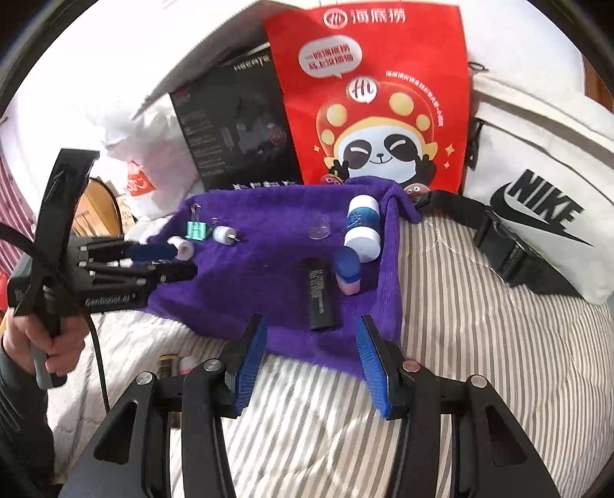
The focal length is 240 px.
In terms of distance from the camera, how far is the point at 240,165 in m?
0.359

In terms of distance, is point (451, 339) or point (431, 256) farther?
point (431, 256)

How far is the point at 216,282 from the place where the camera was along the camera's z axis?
256mm

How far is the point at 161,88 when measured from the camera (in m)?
0.202

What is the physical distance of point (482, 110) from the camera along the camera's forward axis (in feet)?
0.584

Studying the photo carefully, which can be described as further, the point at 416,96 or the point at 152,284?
the point at 416,96

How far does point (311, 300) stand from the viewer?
7.98 inches

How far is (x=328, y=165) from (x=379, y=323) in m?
0.224

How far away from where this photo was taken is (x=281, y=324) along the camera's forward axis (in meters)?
0.202

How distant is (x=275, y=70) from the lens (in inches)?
9.08

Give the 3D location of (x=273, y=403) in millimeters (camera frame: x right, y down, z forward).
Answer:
(-30, 111, 156)

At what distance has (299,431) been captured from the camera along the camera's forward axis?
13.8 cm

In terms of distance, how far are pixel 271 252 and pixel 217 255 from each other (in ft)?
0.257

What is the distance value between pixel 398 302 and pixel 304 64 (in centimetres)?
27.6

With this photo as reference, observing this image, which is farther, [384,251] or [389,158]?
[389,158]

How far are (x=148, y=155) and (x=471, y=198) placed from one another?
50.6cm

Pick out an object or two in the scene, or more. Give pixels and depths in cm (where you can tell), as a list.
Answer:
- white Nike bag (537, 184)
- black stick (320, 299): 20.2 cm

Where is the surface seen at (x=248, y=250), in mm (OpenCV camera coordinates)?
(-78, -11, 283)
